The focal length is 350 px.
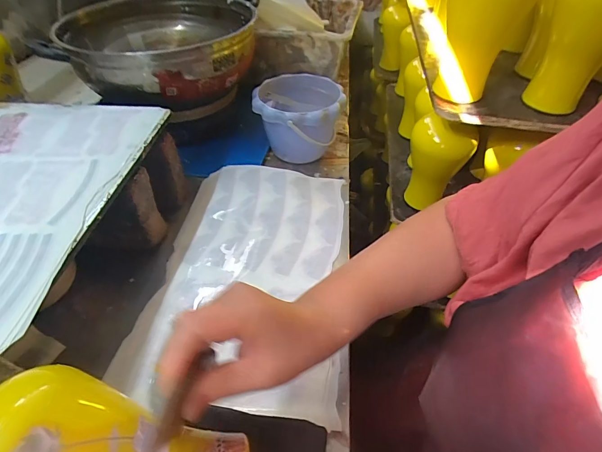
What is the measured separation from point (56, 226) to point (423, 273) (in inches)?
14.58

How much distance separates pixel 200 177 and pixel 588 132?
1.864 ft

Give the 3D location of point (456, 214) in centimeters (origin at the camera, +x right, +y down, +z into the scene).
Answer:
(15.5, -1.2, 35.3)

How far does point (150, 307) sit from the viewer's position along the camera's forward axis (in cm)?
44.4

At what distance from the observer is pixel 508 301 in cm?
24.0

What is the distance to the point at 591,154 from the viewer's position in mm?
216

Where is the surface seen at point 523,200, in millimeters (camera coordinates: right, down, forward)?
(165, -19, 262)

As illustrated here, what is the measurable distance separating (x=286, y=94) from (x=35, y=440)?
2.116 feet

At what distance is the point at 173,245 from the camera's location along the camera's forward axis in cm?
51.9

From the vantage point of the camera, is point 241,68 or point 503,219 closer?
point 503,219

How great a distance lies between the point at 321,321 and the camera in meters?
0.273

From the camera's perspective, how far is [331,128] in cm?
62.5

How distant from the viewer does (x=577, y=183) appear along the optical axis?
22.2 centimetres

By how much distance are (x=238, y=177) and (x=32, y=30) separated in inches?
32.99

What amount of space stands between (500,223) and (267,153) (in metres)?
0.486

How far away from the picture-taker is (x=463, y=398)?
24.2 cm

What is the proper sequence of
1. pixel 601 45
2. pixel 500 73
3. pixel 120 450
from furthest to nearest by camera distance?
pixel 500 73, pixel 601 45, pixel 120 450

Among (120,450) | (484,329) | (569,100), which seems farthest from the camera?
(569,100)

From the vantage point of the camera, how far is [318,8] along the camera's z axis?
125.0 cm

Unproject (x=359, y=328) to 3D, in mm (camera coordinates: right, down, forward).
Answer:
(49, 87, 300)

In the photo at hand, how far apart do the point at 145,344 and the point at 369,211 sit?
0.944 metres

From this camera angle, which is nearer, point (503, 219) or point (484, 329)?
point (484, 329)
